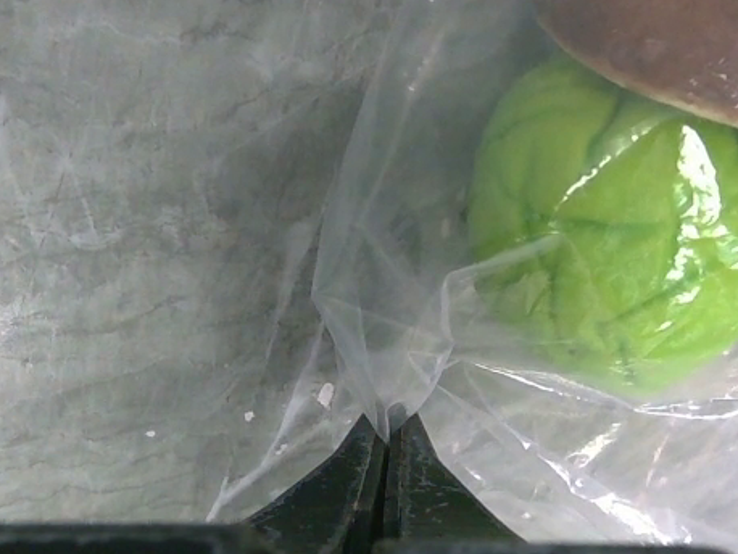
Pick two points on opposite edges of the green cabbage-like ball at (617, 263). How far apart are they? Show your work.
Real span ≈ 5.3 cm
Edges: (578, 372), (673, 108)
Span in the image = √((673 - 578)² + (372 - 108)²) = 281 px
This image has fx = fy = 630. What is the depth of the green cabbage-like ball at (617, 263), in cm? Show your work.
Distance = focal length × real span / span in the image = 630 × 5.3 / 281 = 11.9 cm
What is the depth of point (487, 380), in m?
0.18
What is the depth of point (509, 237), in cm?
12.0
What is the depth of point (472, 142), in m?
0.14
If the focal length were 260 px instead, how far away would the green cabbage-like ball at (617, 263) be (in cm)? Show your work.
Distance = focal length × real span / span in the image = 260 × 5.3 / 281 = 4.9 cm
